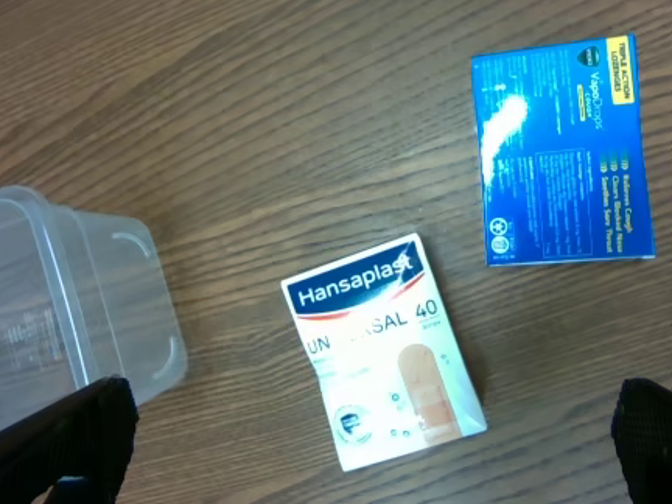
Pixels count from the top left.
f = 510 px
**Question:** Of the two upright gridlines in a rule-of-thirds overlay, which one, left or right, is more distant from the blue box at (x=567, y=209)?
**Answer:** left

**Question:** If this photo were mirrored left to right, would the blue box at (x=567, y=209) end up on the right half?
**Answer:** no

